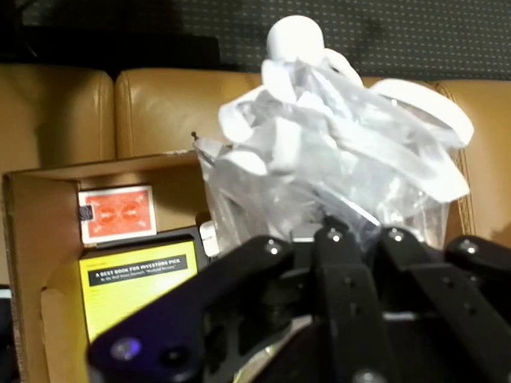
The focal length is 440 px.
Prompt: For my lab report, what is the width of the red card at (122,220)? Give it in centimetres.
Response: 7.9 centimetres

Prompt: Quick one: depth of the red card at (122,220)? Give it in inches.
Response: 23.0 inches

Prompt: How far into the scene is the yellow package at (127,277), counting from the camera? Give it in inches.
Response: 22.0 inches

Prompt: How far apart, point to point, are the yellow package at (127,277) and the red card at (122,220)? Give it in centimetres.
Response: 7.6 centimetres

